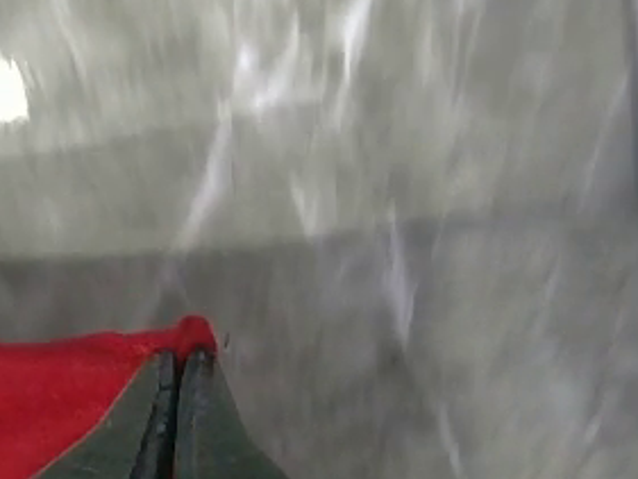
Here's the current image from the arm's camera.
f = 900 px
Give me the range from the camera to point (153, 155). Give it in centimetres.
approximately 21.5 centimeters
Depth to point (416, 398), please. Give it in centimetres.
approximately 22.8 centimeters
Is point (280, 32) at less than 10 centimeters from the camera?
no
